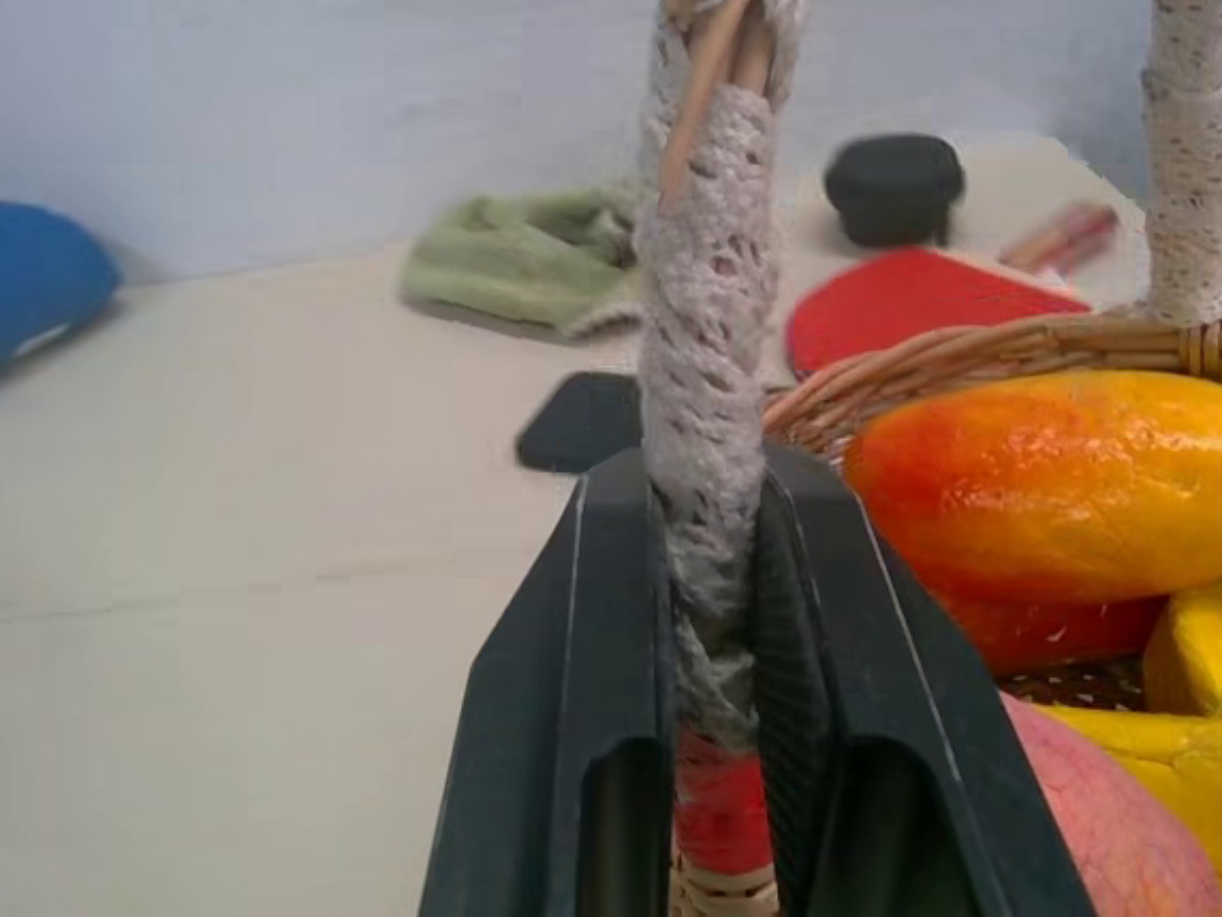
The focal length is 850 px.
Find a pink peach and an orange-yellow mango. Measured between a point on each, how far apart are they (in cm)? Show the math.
Pink peach: at (1107, 841), depth ≈ 12.4 cm
Orange-yellow mango: at (1086, 482), depth ≈ 18.1 cm
Difference in the image plane ≈ 5.5 cm
Depth difference = 18.1 - 12.4 = 5.7 cm
Distance = √(difference in the image plane² + depth difference²) = √(5.5² + 5.7²) = 7.9 cm
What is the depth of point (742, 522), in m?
0.080
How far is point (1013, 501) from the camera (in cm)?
18.3
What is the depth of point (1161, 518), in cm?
18.0
